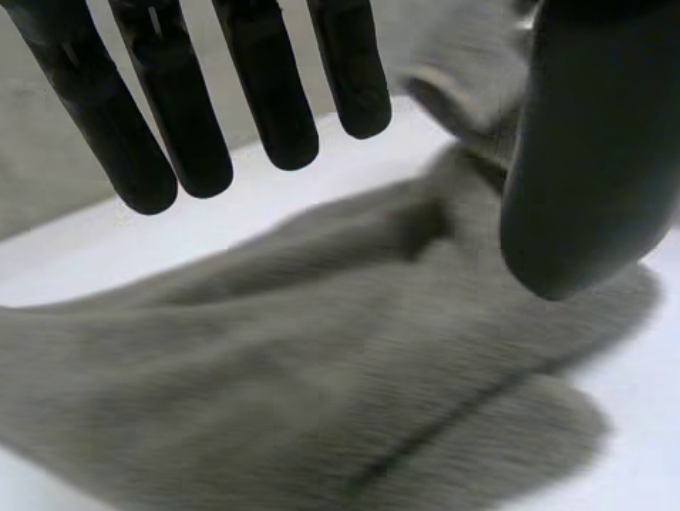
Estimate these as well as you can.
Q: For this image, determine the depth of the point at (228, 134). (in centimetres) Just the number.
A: 81.4
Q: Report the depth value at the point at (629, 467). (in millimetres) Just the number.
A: 201
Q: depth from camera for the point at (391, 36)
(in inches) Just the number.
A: 39.1
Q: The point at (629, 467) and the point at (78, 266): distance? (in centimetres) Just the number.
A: 45.7
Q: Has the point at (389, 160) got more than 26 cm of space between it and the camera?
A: Yes
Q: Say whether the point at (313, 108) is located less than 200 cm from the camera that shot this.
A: Yes
